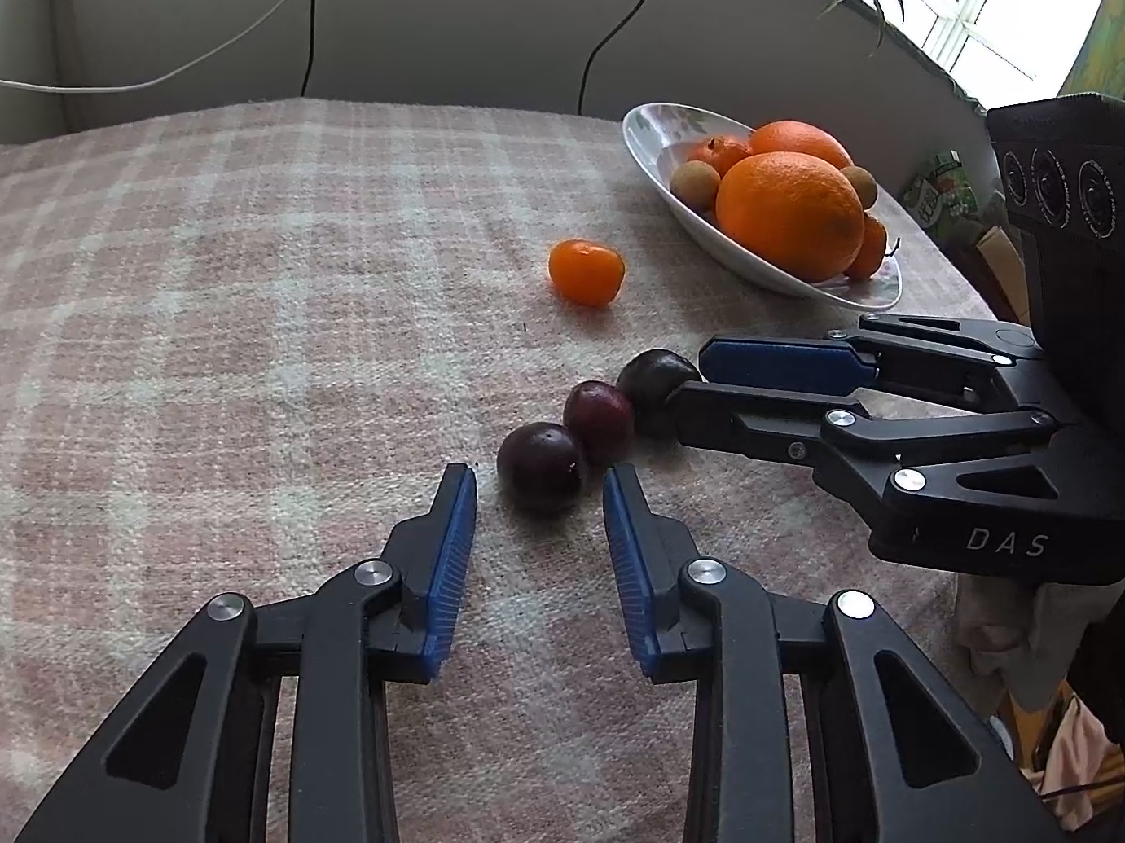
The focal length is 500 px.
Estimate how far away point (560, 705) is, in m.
0.096
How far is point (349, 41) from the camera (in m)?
0.321
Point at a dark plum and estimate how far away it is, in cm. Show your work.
Pixel: (542, 460)
Edge pixels: (541, 422), (541, 516)
Size in the image = 516 - 422 = 94 px
Real size ≈ 2.5 cm
Depth = focal length * real size / size in the image = 500 * 2.5 / 94 = 13.3 cm
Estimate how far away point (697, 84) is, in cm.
45.6
